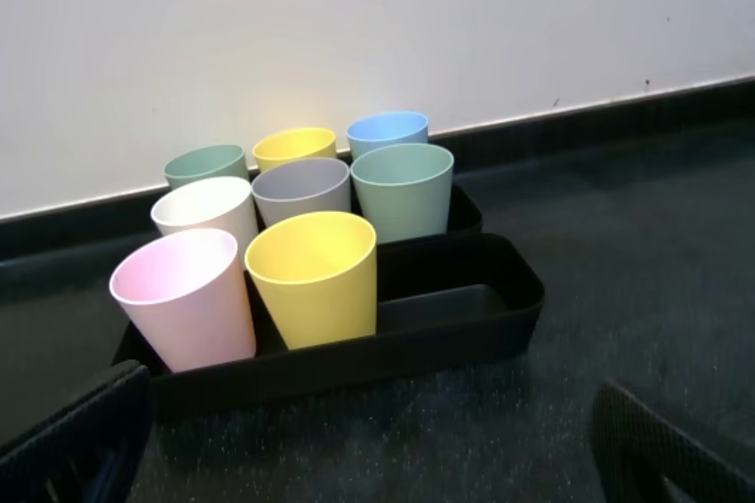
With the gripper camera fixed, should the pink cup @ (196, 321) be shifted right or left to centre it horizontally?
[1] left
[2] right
2

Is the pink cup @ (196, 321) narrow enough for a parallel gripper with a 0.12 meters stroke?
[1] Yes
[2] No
1

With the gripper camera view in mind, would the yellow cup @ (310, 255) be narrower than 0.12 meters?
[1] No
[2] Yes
2

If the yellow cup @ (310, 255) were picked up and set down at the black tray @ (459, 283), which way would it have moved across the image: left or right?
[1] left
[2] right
2

